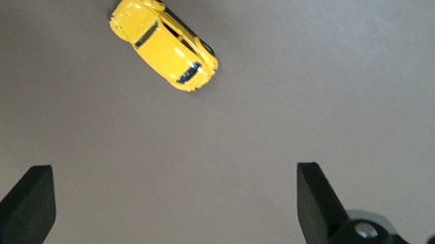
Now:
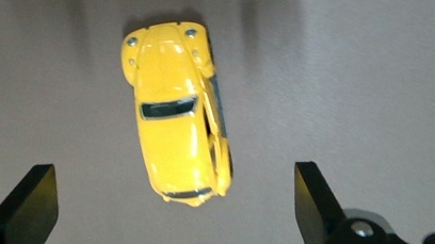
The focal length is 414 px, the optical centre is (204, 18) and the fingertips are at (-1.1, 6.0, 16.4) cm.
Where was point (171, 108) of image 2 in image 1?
[147, 34]
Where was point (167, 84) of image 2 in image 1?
[140, 25]
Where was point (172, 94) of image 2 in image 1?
[144, 28]
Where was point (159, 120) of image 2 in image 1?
[145, 43]
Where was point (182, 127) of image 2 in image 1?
[155, 38]
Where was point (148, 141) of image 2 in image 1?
[147, 56]
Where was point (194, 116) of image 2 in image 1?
[160, 29]
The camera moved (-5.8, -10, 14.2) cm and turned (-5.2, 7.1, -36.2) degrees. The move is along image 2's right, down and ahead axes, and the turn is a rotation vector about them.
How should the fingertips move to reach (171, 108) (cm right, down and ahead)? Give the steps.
In image 1: (147, 34)
Lens distortion: small
Corrected for the turn = (147, 34) rotated by (5.2, -7.1, 36.2) degrees = (110, -55)
Disparity in y = -55 − 108 = -163 px
Pixels from centre = -55 − 18 = -73 px
Depth = (focal length × move down − pixels from centre × move ahead) ÷ disparity = (414 × (-10) − (-73) × 14.2) ÷ (-163) = (-4140 − (-1036.6)) ÷ (-163) = -3103.4 ÷ (-163) = 19.0 cm
Right of the camera = (x − centre x) × depth ÷ focal length = (171 − 204) × 19.0 ÷ 414 = -1.5 cm
Down from the camera = (y − centre y) × depth ÷ focal length = (108 − 18) × 19.0 ÷ 414 = 4.1 cm
Offset = (right, down, depth) − fingertips = (-1.5, 4.1, 19.0) − (-1.1, 6.0, 16.4) = (-0.4, -1.9, 2.6) cm
Between the fingers? no
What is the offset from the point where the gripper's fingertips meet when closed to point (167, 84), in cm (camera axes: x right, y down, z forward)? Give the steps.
In image 1: (140, 25)
Lens distortion: small
Corrected for the turn = (140, 25) rotated by (5.2, -7.1, 36.2) degrees = (109, -67)
Disparity in y = -67 − 84 = -151 px
Pixels from centre = -67 − 18 = -85 px
Depth = (focal length × move down − pixels from centre × move ahead) ÷ disparity = (414 × (-10) − (-85) × 14.2) ÷ (-151) = (-4140 − (-1207)) ÷ (-151) = -2933 ÷ (-151) = 19.4 cm
Right of the camera = (x − centre x) × depth ÷ focal length = (167 − 204) × 19.4 ÷ 414 = -1.7 cm
Down from the camera = (y − centre y) × depth ÷ focal length = (84 − 18) × 19.4 ÷ 414 = 3.1 cm
Offset = (right, down, depth) − fingertips = (-1.7, 3.1, 19.4) − (-1.1, 6.0, 16.4) = (-0.6, -2.9, 3.0) cm
Between the fingers? no
